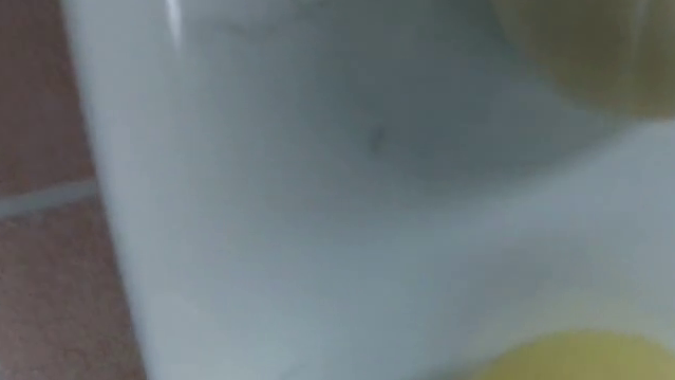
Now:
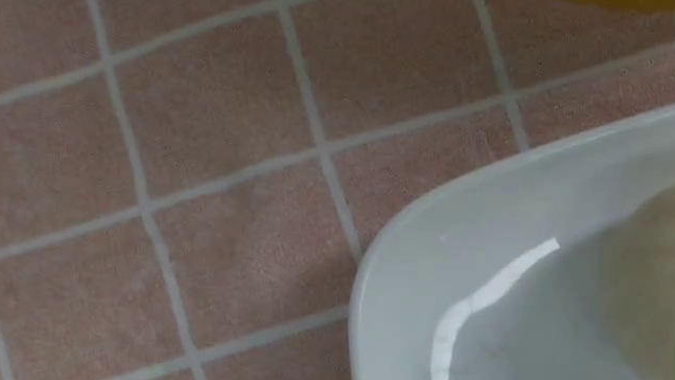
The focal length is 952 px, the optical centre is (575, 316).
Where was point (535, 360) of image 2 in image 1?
[375, 33]
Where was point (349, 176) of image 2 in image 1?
out of view
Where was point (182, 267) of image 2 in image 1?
out of view
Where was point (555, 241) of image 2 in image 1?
out of view
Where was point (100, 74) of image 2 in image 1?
out of view
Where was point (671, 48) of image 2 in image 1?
out of view
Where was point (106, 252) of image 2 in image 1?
out of view
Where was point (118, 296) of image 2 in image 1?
out of view
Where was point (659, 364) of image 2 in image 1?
[561, 35]
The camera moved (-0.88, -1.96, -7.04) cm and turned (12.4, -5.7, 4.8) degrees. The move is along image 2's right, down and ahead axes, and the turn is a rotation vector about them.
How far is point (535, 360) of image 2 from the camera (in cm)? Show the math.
Same point in image 1: (375, 33)
Lens distortion: small
Corrected for the turn = (375, 33) rotated by (-12.4, 5.7, -4.8) degrees = (465, 262)
Parallax in y = 262 - 360 = -98 px
Pixels from centre = 262 - 316 = -54 px
Depth = (focal length × move down - pixels from centre × move ahead) / parallax = (952 × (-1.96) - (-54) × (-7.04)) / (-98) = (-1865.92 - 380.16) / (-98) = -2246.08 / (-98) = 22.9 cm
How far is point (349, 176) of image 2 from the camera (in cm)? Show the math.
Same point in image 1: out of view, so can't triangulate
Depth ≈ 24.6 cm
